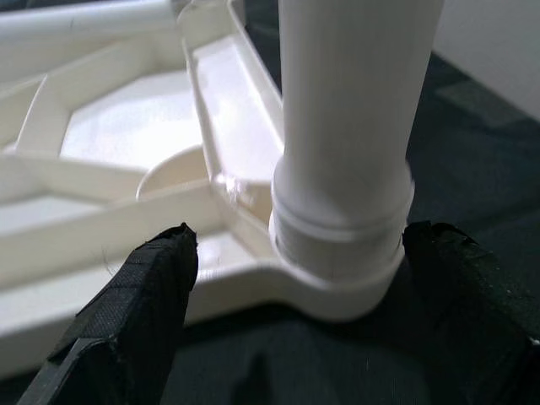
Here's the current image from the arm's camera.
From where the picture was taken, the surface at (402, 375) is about 13.5 centimetres away.
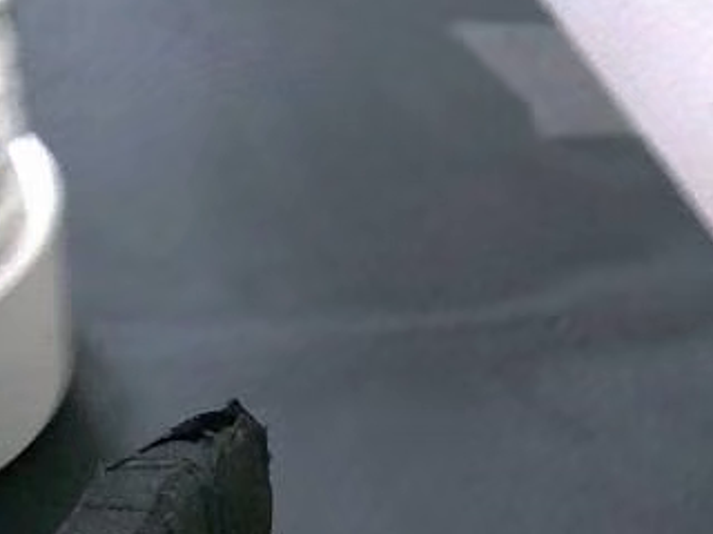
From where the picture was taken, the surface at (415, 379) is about 24.9 centimetres away.
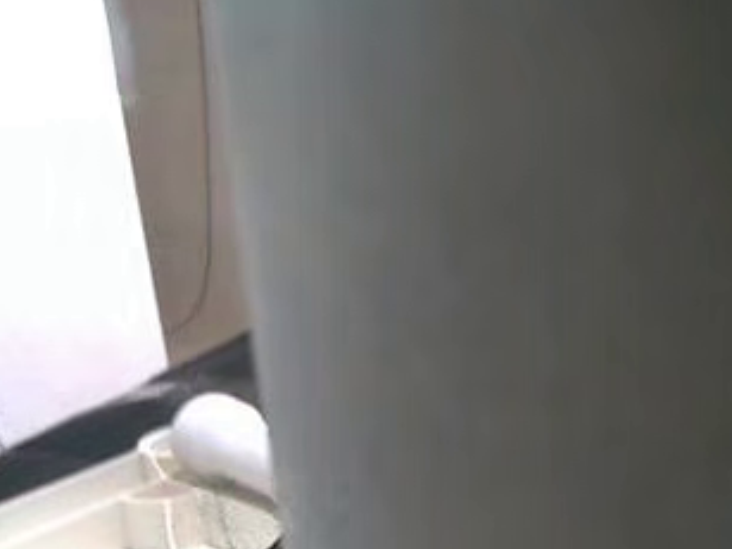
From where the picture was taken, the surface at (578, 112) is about 4.3 centimetres away.
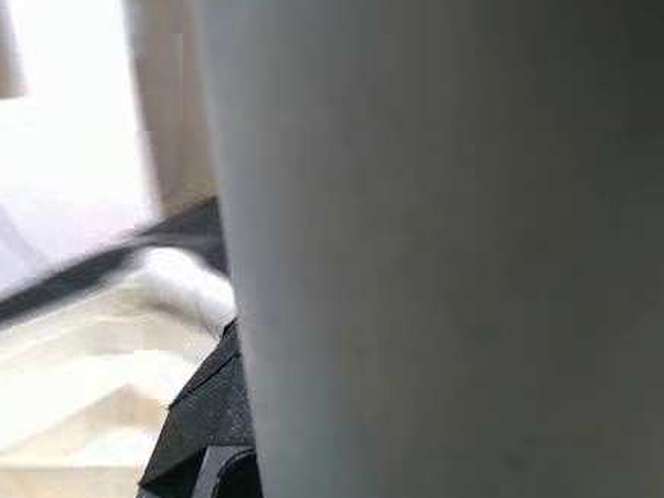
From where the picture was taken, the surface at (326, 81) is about 4.6 centimetres away.
